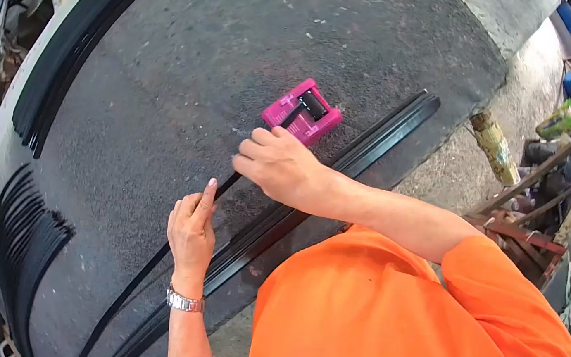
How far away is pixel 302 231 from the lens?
468mm

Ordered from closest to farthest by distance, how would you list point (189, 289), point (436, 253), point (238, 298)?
1. point (436, 253)
2. point (189, 289)
3. point (238, 298)

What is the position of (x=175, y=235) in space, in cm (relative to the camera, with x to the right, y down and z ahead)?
(-16.9, 8.4, 35.8)

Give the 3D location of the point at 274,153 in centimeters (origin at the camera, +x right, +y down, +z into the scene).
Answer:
(-1.5, -3.1, 32.1)

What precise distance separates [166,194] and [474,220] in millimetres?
1647

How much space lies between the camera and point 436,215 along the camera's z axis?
0.932ft

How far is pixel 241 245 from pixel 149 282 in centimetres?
24.3

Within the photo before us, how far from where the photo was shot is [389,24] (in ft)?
1.45

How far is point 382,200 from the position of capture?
30.1cm

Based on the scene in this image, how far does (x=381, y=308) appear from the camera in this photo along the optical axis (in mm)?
232

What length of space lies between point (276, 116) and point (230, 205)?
183mm

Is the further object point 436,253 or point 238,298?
point 238,298

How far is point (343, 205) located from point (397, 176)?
0.21 m

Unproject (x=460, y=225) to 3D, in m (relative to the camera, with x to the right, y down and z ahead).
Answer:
(0.225, 0.058, 0.268)

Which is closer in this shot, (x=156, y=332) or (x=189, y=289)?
(x=189, y=289)

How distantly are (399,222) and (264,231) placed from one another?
0.841 feet

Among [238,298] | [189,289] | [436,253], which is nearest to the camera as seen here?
[436,253]

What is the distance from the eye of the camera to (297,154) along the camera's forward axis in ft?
1.07

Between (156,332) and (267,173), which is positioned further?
(156,332)

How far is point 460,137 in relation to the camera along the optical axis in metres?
1.23

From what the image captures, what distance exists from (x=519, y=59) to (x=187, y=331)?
7.867 ft

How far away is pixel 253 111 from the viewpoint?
469mm

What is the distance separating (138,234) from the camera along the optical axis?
478mm
